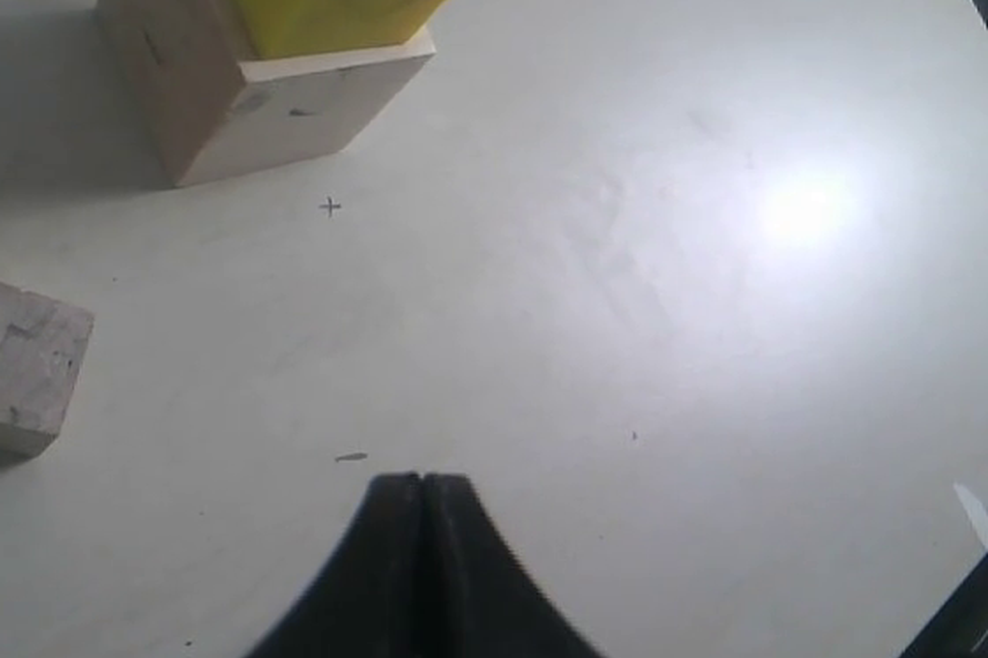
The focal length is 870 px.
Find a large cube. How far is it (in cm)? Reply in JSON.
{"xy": [230, 113], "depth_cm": 28.6}
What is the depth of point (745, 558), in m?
0.423
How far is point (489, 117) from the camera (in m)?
0.429
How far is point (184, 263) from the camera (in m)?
0.324
